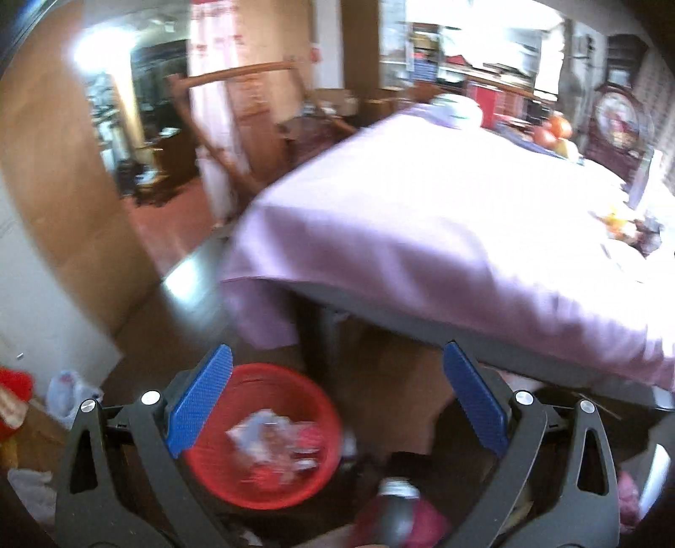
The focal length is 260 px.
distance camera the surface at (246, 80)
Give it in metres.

That's 0.64m.

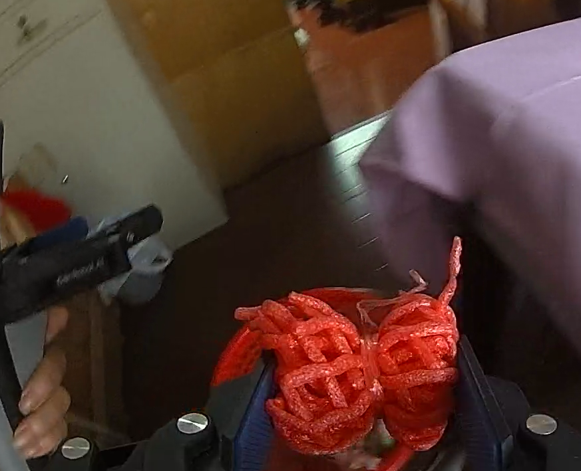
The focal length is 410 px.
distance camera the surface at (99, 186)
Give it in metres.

That's 1.21m.

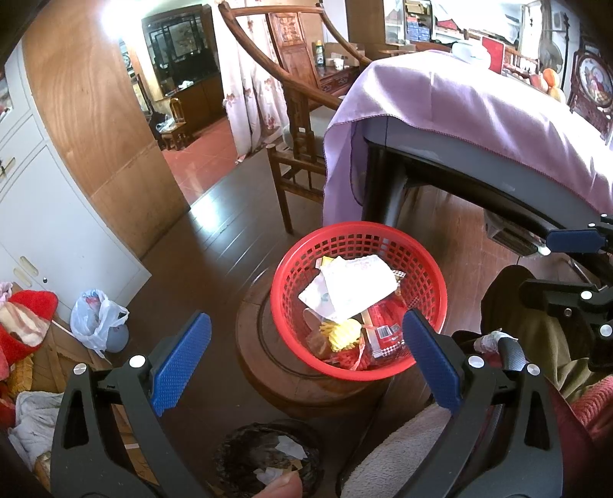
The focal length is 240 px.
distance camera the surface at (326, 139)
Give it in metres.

That's 0.29m.

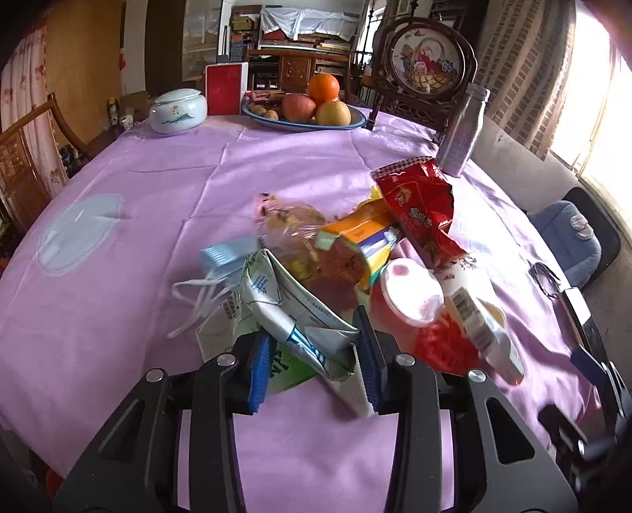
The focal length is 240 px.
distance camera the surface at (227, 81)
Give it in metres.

That's 0.45m.

